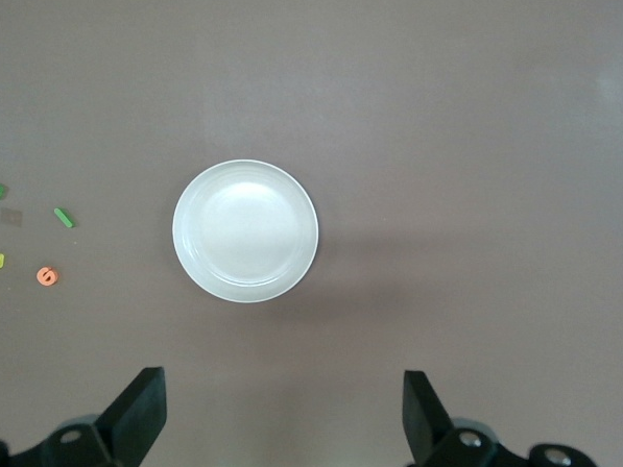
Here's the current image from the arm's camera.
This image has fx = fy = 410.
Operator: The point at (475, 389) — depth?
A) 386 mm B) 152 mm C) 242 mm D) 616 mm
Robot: D
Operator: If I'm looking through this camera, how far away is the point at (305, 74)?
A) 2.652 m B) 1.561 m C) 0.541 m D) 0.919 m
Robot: C
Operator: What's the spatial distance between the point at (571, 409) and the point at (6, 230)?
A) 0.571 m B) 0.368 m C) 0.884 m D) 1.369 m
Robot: C
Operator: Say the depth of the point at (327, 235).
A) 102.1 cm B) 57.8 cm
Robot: B
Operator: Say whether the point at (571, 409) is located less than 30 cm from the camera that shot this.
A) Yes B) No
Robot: B
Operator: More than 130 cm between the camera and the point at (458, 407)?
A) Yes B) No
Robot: B
